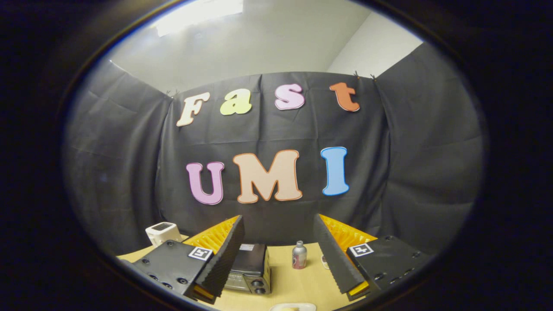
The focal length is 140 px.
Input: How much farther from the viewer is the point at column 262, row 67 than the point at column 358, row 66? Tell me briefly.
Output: 0.761 m farther.
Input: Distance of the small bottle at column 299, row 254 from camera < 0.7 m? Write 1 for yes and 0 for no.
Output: 1
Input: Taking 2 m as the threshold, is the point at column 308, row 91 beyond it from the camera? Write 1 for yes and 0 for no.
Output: 0
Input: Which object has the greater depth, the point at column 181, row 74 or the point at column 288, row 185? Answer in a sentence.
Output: It's the point at column 181, row 74.
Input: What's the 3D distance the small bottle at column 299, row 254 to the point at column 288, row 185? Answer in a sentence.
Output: They're about 0.404 m apart.
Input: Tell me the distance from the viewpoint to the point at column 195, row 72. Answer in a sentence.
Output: It's 1.483 m away.
